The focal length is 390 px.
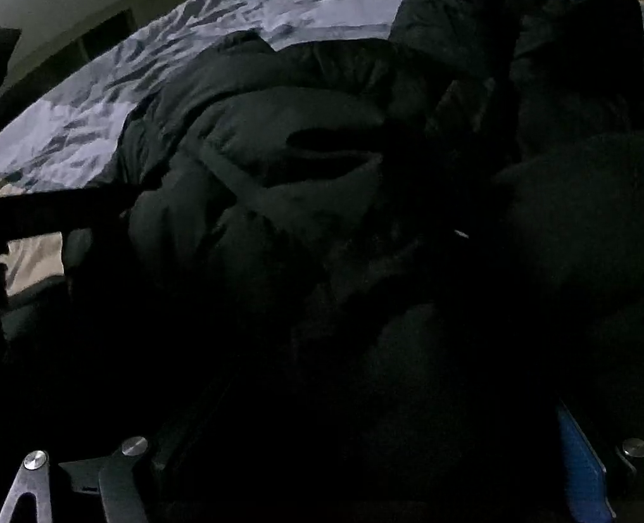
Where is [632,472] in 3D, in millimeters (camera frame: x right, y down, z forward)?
(62, 45, 52)

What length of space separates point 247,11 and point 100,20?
994 millimetres

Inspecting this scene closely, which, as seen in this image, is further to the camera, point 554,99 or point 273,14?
point 273,14

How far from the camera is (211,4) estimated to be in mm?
849

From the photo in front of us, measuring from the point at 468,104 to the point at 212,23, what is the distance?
2.377 feet

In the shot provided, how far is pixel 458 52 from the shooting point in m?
0.317

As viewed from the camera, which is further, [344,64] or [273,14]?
[273,14]

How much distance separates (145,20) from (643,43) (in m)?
1.797

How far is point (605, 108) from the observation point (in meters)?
0.236

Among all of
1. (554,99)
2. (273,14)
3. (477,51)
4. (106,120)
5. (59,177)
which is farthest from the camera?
(273,14)

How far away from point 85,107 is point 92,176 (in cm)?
28.0

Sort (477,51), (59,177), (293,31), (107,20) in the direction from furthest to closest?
(107,20)
(293,31)
(59,177)
(477,51)

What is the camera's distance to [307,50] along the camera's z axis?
1.118 feet

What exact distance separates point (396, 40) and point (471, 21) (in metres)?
0.088

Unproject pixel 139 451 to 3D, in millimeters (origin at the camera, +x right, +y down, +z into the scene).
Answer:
(-44, 43, 75)

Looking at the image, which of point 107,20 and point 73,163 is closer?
point 73,163

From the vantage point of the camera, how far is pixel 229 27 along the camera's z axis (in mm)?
683

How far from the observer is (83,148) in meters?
0.443

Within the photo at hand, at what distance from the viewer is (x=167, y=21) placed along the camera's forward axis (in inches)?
31.56

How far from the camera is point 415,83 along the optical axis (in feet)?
0.944

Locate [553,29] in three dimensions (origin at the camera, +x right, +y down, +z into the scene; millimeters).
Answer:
(218, -234, 284)

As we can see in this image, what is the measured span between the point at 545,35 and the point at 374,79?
0.603 feet

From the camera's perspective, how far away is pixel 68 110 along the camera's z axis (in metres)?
0.567
